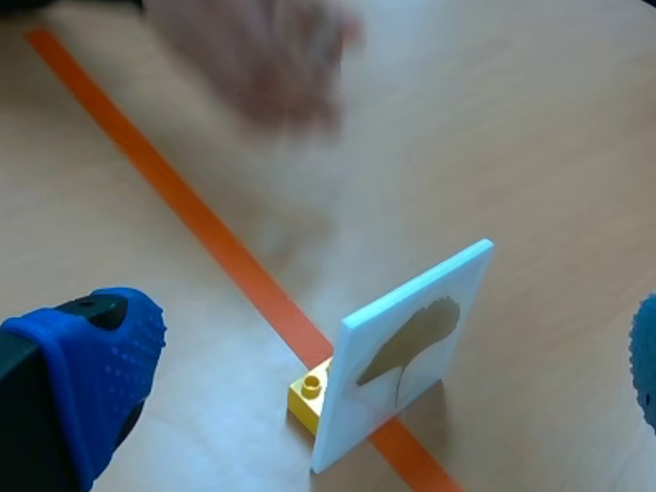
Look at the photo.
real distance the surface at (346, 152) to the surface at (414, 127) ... 61 millimeters
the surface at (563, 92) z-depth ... 530 millimeters
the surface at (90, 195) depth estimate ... 391 millimeters
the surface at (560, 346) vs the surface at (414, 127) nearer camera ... the surface at (560, 346)
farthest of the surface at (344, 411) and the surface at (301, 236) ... the surface at (301, 236)
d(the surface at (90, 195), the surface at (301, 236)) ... 127 millimeters
